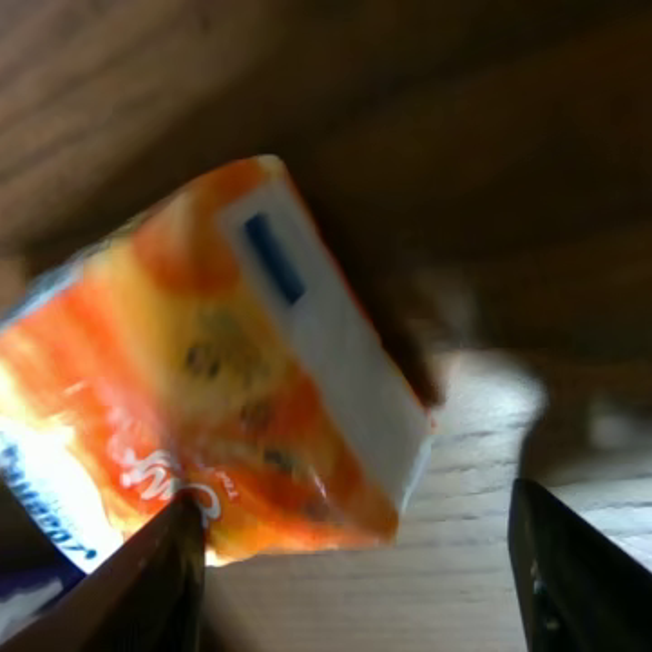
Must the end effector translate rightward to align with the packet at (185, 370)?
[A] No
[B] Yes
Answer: A
